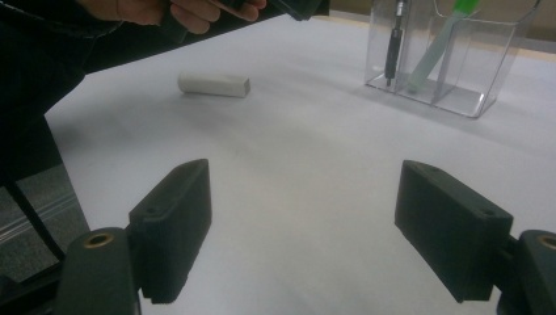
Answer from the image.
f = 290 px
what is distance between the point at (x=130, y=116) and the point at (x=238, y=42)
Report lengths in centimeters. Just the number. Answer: 25.5
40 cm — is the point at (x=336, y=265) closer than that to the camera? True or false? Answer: True.
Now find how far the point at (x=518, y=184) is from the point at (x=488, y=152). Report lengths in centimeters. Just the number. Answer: 3.7
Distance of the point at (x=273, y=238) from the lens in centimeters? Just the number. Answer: 18.8
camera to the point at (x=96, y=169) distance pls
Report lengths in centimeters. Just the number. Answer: 25.8
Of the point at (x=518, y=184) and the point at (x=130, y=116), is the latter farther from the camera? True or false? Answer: True.
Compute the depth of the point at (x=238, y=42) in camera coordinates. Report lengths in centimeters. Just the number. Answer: 50.6
